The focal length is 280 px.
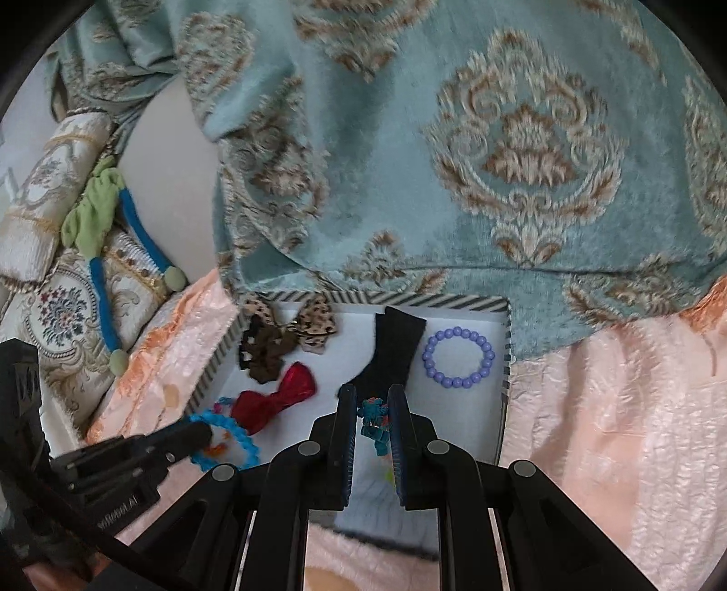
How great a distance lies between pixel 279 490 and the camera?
60mm

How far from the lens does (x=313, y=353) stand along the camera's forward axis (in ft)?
1.03

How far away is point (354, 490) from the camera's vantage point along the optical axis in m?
0.17

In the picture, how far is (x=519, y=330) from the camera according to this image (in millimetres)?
245

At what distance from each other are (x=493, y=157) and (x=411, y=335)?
0.647 ft

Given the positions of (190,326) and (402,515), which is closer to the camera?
(402,515)

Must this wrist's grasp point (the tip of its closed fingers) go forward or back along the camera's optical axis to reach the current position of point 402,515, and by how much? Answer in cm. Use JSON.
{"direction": "forward", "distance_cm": 1.9}

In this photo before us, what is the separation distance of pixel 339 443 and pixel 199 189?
571mm

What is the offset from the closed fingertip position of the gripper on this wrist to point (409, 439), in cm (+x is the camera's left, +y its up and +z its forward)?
(-1.3, -0.1, -4.5)

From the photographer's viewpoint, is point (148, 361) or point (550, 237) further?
point (148, 361)

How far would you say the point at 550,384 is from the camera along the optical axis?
205 millimetres

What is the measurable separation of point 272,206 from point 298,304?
14.1 cm

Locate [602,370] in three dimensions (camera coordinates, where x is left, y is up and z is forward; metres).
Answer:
(-0.203, -0.041, 0.175)

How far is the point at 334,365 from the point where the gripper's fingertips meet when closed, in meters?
0.17

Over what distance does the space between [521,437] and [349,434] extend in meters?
0.18

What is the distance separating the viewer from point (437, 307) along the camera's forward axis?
0.28 meters

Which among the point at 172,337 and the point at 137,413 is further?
the point at 172,337

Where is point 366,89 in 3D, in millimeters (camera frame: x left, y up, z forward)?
(-1, 250, 224)

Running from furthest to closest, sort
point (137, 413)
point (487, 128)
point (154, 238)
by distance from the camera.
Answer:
point (154, 238), point (137, 413), point (487, 128)

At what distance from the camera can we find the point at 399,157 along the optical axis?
10.26 inches

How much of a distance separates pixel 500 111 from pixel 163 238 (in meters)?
0.79

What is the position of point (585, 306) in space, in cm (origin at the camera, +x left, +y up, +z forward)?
(-22.1, 1.7, 21.9)

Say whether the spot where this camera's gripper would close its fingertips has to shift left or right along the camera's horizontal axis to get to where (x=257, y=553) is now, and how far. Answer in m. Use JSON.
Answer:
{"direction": "left", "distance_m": 0.024}

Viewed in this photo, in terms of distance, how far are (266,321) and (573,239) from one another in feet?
1.21

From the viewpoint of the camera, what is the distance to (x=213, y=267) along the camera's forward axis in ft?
1.99

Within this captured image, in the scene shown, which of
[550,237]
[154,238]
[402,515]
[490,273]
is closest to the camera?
[402,515]

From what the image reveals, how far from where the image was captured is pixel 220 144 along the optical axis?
282 millimetres
